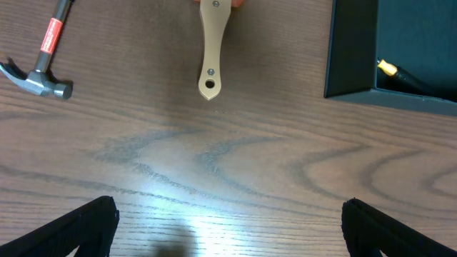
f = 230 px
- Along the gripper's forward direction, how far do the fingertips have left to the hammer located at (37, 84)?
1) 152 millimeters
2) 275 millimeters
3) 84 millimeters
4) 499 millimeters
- 1) 152 millimeters
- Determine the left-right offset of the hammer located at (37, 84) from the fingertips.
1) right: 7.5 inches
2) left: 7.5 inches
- 2) left: 7.5 inches
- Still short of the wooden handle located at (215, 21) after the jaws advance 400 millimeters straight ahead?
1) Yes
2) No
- 2) No
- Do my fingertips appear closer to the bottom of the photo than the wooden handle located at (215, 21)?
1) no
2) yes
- 2) yes
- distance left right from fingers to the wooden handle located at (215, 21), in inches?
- Left: 0.6 inches
